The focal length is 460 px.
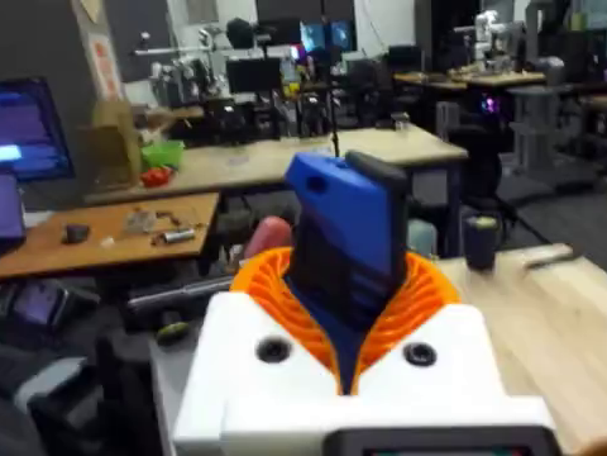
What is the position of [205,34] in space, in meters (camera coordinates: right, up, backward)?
(-1.092, 2.166, -5.241)

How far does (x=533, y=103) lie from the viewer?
374.0cm

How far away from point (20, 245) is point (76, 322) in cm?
95.9

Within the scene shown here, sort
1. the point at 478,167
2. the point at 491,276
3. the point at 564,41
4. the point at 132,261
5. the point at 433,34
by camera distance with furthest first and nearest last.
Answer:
the point at 433,34, the point at 564,41, the point at 478,167, the point at 132,261, the point at 491,276

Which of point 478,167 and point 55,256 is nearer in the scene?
point 55,256

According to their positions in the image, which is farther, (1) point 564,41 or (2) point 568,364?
(1) point 564,41

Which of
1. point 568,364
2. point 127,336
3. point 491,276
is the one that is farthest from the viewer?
point 491,276

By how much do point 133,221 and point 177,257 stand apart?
1.324ft

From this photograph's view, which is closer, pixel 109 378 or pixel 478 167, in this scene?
pixel 109 378

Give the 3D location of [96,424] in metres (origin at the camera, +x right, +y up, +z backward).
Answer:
(-0.154, -0.147, -0.358)

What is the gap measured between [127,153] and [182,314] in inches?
88.69

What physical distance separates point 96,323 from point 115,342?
619 mm

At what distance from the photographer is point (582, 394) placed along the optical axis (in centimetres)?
56.9

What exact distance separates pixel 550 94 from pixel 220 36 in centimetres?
355.6

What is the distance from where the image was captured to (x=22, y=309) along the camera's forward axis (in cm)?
88.8

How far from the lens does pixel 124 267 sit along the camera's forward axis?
4.879ft

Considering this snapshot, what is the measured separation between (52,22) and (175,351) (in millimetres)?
3023

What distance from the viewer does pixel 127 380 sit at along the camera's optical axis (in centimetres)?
30.6

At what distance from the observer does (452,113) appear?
13.713 ft

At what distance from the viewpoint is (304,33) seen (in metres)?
5.30

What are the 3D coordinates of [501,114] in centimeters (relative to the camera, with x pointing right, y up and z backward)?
(185.3, 106.2, -420.0)

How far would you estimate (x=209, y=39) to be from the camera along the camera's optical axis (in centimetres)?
525.6

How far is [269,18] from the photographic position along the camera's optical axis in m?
5.19
